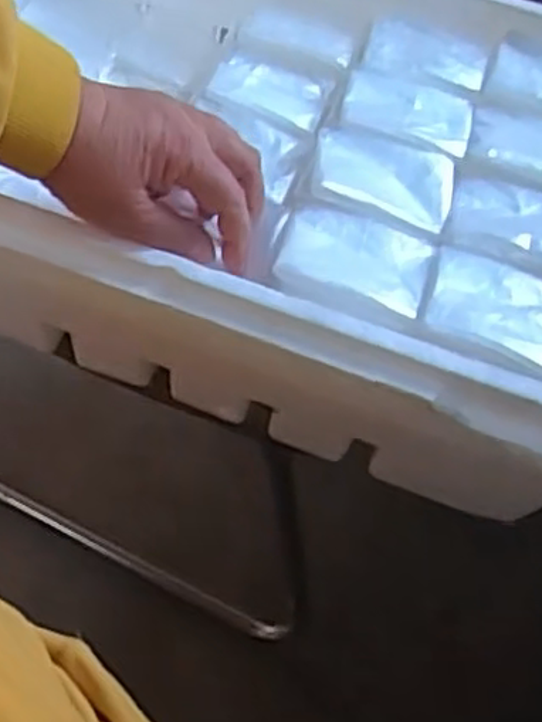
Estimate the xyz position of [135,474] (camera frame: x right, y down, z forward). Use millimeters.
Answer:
(-157, 130, 1021)

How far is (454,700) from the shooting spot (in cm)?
90.7

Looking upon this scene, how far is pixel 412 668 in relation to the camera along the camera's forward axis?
92.5cm

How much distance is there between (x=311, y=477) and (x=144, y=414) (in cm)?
20.2

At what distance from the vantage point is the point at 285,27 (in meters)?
0.598

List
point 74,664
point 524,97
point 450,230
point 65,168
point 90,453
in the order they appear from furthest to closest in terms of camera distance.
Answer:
point 90,453 > point 524,97 > point 450,230 > point 65,168 > point 74,664

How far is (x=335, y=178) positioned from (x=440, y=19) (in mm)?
176

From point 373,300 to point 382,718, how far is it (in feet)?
1.961

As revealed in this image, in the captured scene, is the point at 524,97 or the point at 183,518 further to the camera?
the point at 183,518

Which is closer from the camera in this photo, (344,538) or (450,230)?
(450,230)

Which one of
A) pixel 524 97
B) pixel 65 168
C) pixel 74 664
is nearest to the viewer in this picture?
pixel 74 664

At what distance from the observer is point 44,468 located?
1037mm

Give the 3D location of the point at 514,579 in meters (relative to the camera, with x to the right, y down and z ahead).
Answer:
(0.240, 0.215, 0.914)

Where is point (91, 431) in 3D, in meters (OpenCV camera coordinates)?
(-0.209, 0.082, 1.022)

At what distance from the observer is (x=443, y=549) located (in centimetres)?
93.9

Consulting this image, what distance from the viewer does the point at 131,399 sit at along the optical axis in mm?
1006

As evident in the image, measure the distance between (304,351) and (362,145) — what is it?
0.153 m

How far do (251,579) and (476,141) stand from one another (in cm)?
59.6

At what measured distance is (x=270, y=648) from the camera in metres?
0.944

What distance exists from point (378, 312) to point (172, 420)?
0.574 meters

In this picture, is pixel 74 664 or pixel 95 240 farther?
pixel 95 240

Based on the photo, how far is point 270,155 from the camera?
54.1 centimetres

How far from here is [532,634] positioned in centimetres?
89.8
